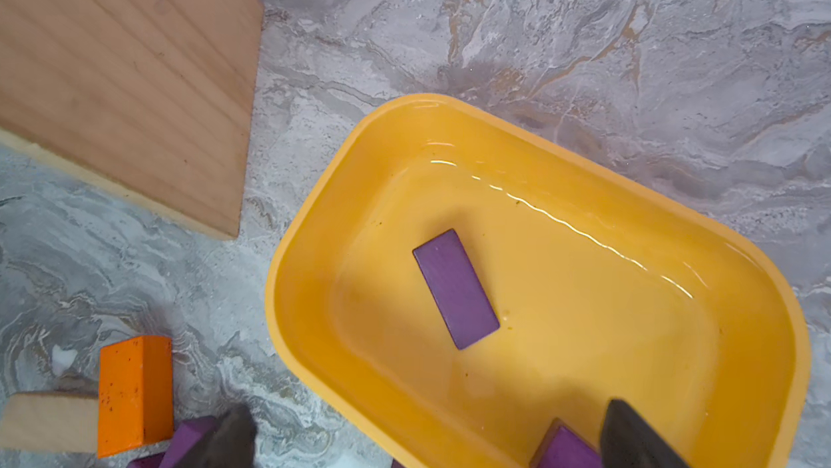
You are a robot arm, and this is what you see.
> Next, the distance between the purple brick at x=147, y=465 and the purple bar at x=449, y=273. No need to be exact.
205 mm
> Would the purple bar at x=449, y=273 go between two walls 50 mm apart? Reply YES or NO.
YES
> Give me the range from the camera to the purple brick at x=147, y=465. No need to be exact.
262 mm
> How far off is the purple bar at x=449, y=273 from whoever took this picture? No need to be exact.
275 mm
